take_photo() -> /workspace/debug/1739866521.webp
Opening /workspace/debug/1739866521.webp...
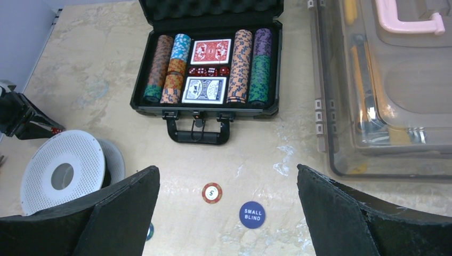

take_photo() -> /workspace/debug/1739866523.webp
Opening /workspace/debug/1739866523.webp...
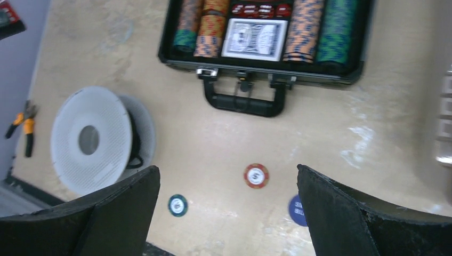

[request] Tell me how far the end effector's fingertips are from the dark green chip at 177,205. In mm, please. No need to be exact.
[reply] 306 mm
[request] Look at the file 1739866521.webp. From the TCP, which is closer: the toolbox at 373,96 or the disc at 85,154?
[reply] the toolbox
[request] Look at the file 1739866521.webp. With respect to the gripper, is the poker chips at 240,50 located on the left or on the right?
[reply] right
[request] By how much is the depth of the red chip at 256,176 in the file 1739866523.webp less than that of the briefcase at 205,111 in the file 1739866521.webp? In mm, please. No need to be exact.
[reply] 95 mm
